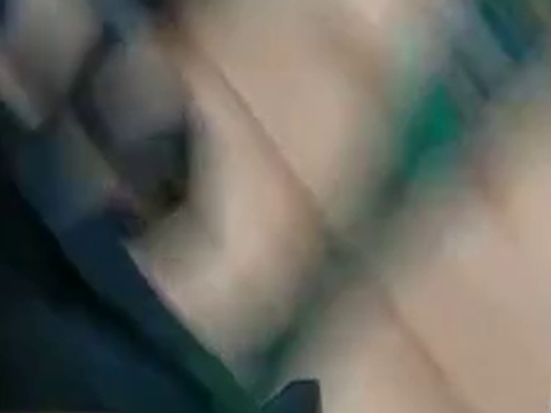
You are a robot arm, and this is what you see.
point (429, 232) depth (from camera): 16 inches
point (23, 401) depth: 8 inches
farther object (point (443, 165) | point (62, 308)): point (443, 165)
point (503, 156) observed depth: 15 inches
